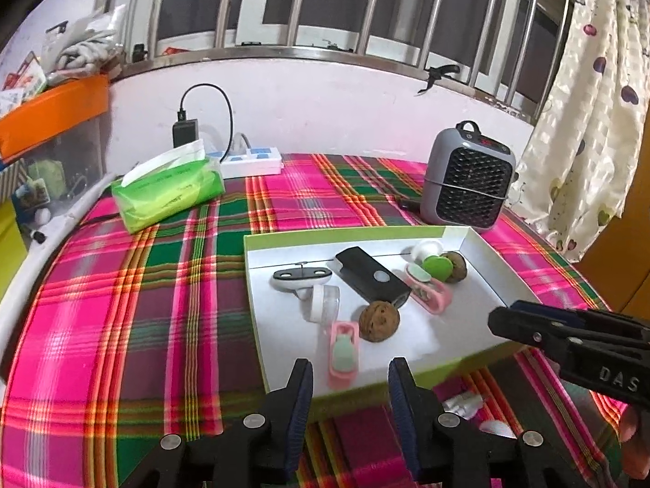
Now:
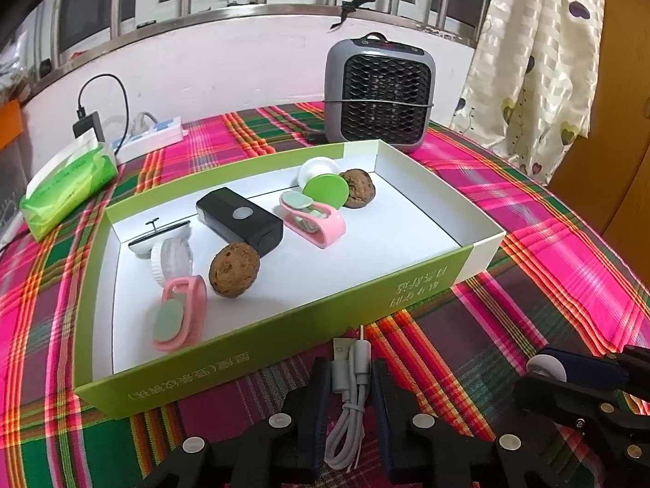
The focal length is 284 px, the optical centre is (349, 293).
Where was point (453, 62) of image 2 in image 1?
[514, 137]
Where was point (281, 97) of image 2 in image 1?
[364, 148]
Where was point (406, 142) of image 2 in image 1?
[483, 227]
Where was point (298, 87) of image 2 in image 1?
[381, 141]
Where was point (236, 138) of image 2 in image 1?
[335, 186]
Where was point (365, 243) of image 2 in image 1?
[460, 314]
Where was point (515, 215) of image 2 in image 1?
[556, 300]
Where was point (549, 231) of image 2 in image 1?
hidden
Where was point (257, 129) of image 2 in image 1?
[350, 180]
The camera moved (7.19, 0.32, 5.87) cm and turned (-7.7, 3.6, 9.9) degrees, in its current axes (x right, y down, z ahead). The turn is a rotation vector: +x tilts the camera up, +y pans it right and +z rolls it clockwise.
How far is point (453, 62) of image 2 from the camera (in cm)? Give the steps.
In image 1: (514, 137)
Lens distortion: too large to triangulate
Depth by eye ≈ 49.8 cm
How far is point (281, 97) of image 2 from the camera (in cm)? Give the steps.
In image 1: (364, 148)
Lens distortion: too large to triangulate
Depth by eye ≈ 44.6 cm
